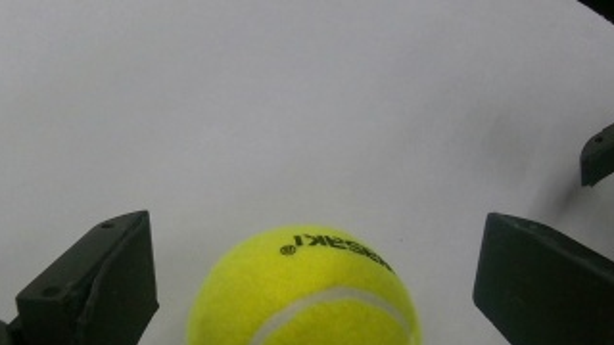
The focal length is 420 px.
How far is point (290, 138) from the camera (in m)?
0.197
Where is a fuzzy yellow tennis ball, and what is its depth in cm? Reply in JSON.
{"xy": [304, 326], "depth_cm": 9.4}
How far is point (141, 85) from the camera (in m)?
0.190
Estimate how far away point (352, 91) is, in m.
0.218
